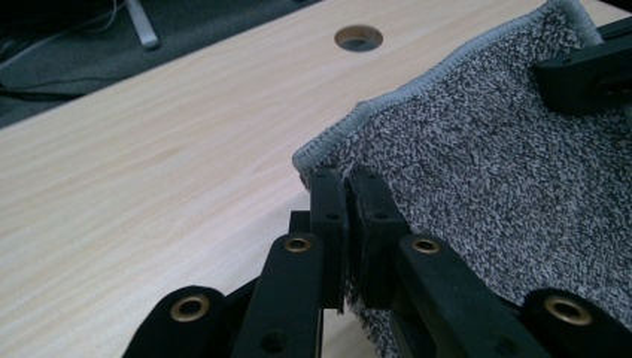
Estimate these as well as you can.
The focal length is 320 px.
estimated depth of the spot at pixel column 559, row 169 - 13 centimetres
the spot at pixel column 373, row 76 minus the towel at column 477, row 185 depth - 18 centimetres
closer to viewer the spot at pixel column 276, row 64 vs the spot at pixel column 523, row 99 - The spot at pixel column 523, row 99
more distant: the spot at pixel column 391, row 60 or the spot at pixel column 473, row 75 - The spot at pixel column 391, row 60
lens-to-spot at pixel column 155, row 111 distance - 28 centimetres
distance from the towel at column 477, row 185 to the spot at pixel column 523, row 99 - 4 centimetres
